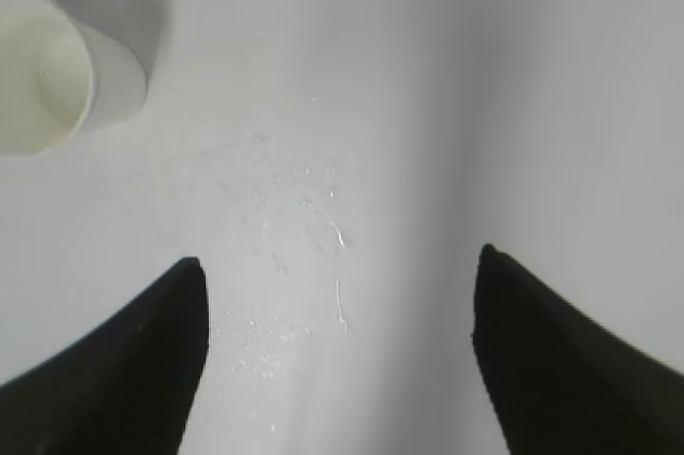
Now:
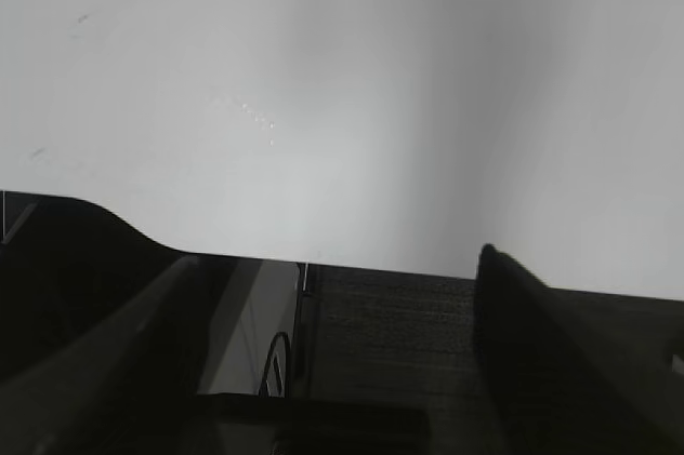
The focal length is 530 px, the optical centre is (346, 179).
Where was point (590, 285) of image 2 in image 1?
out of view
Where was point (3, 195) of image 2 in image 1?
out of view
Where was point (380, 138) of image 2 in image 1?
[379, 421]
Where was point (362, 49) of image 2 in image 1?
[365, 353]
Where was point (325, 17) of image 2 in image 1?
[336, 330]
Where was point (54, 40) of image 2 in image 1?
hidden
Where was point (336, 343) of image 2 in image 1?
out of view
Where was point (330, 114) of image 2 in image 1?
[339, 402]
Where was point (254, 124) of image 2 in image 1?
[278, 410]
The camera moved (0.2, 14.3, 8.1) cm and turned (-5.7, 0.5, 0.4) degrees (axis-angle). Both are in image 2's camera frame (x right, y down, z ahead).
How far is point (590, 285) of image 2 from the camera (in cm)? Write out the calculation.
In image 1: out of view, so can't triangulate
Depth by eye ~ 29.7 cm
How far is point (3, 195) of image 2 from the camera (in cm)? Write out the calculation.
In image 1: out of view, so can't triangulate
Depth by eye ~ 28.8 cm
